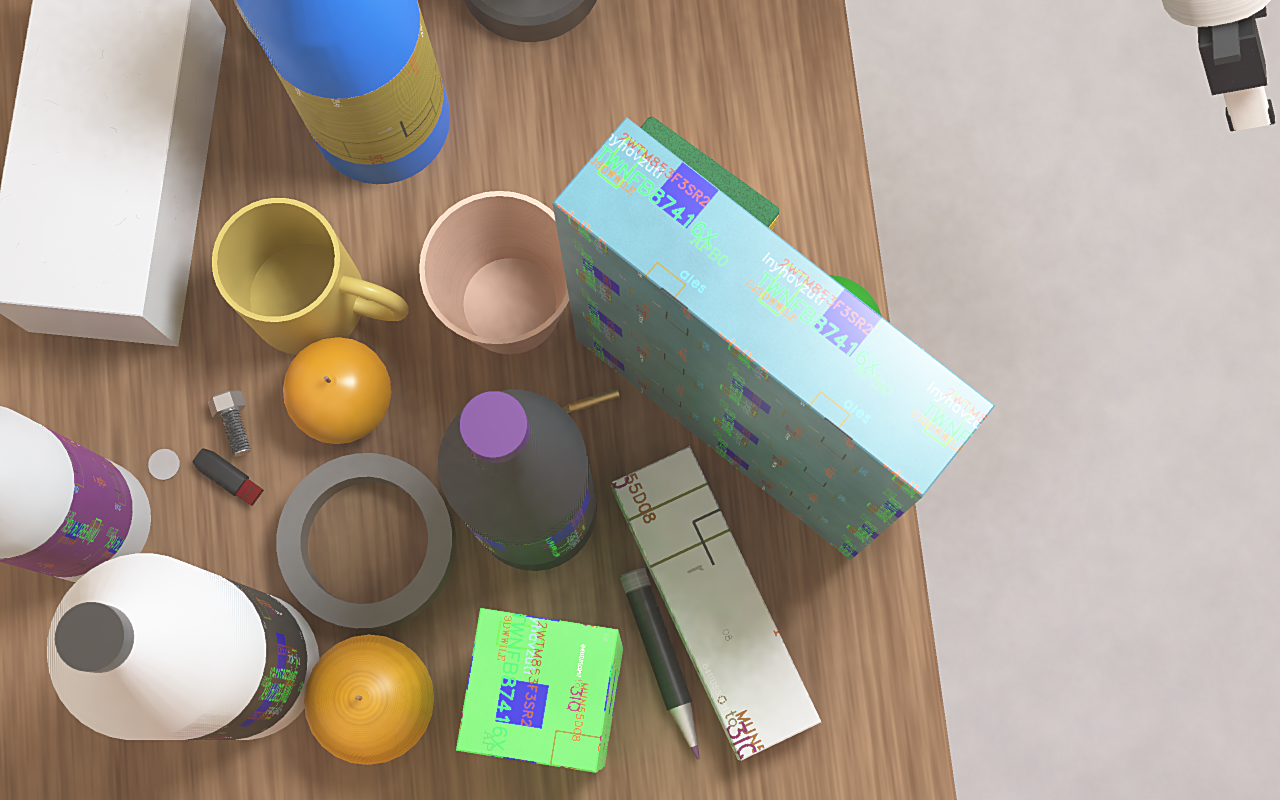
How far does the bolt seen at (231, 419) sit from the USB stick seen at (227, 476), in cm? Return JSON.
Answer:
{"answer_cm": 3.5}
Camera distance of the bolt seen at (231, 419), in cm? Return JSON.
Answer:
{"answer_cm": 110.0}
Which one is deeper in the image, pixel (38, 638) or pixel (692, 330)? Return JSON.
Answer:
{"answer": "pixel (38, 638)"}
Which is more close to camera, pixel (986, 109) or the cup seen at (496, 271)? Return JSON.
Answer:
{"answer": "cup seen at (496, 271)"}
Next, the distance between the cup seen at (496, 271) and the coin seen at (164, 464). Report lengths in cm. Return JSON.
Answer:
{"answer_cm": 23.5}
how far away is the coin seen at (164, 464) from the camera in this shot
Report lengths in cm. Return JSON.
Answer:
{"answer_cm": 110.7}
Could you check if the USB stick seen at (227, 476) is closer to the camera than 60cm? Return JSON.
Answer:
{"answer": false}
